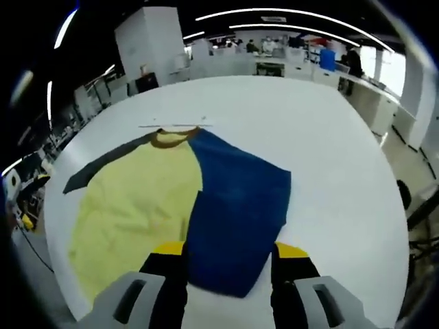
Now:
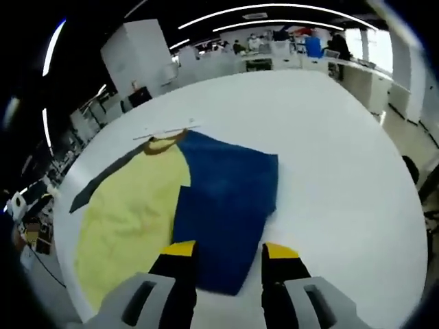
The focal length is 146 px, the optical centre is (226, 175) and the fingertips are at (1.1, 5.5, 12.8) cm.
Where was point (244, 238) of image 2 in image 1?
[255, 246]
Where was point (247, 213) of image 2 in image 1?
[261, 224]
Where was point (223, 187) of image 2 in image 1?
[236, 196]
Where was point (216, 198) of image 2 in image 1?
[229, 205]
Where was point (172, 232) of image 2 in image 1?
[184, 235]
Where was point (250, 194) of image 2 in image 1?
[263, 206]
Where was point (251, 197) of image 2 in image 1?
[265, 209]
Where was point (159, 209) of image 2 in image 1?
[169, 209]
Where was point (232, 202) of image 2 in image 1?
[246, 212]
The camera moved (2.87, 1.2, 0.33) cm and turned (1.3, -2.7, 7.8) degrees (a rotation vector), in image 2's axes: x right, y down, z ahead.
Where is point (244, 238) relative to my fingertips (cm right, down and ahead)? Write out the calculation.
Same point in image 1: (255, 246)
Lens distortion: too large to triangulate
Depth by eye ≈ 12.6 cm
Right of the camera ≈ 1.7 cm
Down from the camera ≈ 5.8 cm
Offset = (right, down, depth) − fingertips = (1.7, 5.8, 12.6) − (1.1, 5.5, 12.8) = (0.6, 0.3, -0.2) cm
Would the fingertips close on that exact spot? yes
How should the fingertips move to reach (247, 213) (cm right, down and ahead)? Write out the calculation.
Same point in image 1: (261, 224)
Lens distortion: small
Corrected for the turn = (261, 224) rotated by (-1.3, 2.7, -7.8) degrees = (275, 223)
Disparity in x = 275 − 247 = 28 px
Pixels from centre = 275 − 226 = 49 px
Depth = (focal length × move right − pixels from centre × move ahead) ÷ disparity = (146 × 2.87 − 49 × 0.33) ÷ 28 = (419.02 − 16.17) ÷ 28 = 402.85 ÷ 28 = 14.4 cm
Right of the camera ≈ 2.1 cm
Down from the camera ≈ 3.9 cm
Offset = (right, down, depth) − fingertips = (2.1, 3.9, 14.4) − (1.1, 5.5, 12.8) = (1.0, -1.6, 1.6) cm
Would the fingertips close on that exact spot? no
